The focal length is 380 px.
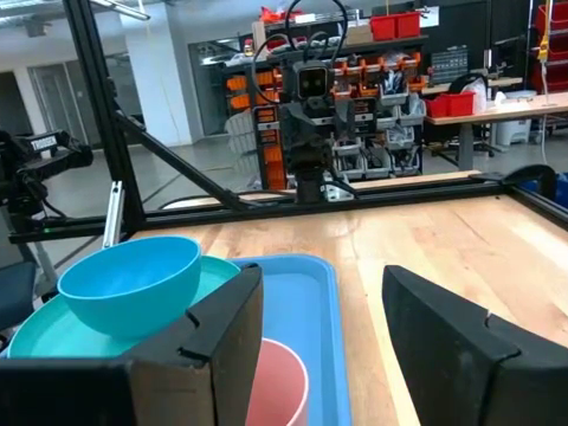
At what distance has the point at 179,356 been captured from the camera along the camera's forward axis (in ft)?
0.190

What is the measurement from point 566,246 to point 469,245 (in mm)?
117

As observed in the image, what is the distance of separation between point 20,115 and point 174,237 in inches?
221.74

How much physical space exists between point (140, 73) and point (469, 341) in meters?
5.931

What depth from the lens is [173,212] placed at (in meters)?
0.813

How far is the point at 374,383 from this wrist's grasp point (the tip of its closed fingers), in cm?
25.8

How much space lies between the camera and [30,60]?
470.5 centimetres

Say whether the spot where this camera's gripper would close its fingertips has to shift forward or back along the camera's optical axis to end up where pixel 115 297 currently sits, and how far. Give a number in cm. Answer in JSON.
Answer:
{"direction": "forward", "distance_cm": 21.2}

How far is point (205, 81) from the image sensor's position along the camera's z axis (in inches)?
209.53

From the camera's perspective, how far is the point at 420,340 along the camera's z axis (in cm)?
8.2

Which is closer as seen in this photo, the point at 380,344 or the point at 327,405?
the point at 327,405

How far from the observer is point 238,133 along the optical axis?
9.321 feet

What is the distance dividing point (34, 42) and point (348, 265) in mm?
5631

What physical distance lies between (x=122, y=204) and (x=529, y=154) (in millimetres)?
4223

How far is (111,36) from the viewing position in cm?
515.4

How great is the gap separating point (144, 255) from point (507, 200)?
0.610m

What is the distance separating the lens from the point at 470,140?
246.8 centimetres

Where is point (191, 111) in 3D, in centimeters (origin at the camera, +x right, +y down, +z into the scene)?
(-132.6, -144.1, 545.1)

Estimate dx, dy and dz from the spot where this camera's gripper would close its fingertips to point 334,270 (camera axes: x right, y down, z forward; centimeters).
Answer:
(5.2, 5.3, 37.0)

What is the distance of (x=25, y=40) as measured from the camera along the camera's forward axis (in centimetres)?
464.0

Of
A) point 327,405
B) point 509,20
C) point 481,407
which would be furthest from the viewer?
point 509,20

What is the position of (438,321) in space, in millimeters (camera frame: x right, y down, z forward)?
(30, 21, 74)

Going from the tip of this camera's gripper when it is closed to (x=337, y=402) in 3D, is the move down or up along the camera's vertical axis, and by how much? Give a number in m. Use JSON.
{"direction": "down", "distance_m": 0.123}

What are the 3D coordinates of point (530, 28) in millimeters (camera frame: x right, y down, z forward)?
(2577, -1923, 3961)

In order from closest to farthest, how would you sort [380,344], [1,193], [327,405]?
1. [327,405]
2. [380,344]
3. [1,193]

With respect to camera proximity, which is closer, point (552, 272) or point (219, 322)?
point (219, 322)
